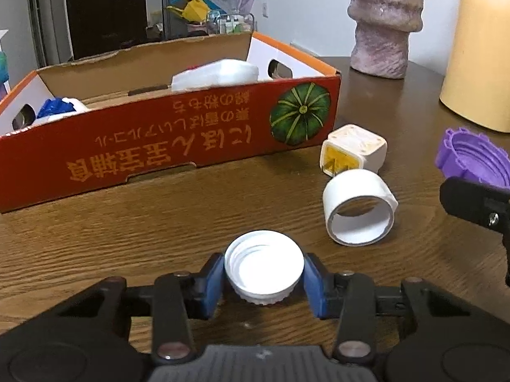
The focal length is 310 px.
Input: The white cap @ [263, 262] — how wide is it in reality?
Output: Around 4cm
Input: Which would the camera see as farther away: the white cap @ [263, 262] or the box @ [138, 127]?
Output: The box
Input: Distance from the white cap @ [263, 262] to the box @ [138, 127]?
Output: Around 13cm
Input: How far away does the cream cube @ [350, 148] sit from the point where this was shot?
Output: Around 23cm
